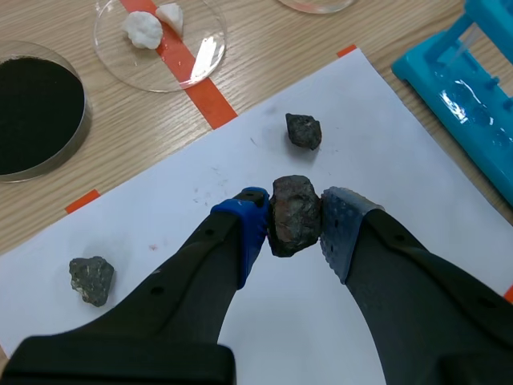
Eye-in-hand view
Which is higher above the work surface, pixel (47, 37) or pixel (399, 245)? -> pixel (399, 245)
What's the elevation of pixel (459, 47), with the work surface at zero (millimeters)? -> 17
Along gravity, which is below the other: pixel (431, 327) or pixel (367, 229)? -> pixel (367, 229)
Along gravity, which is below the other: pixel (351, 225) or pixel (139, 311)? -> pixel (351, 225)
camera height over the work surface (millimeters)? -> 193
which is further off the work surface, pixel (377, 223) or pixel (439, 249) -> pixel (377, 223)
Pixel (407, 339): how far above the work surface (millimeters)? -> 110
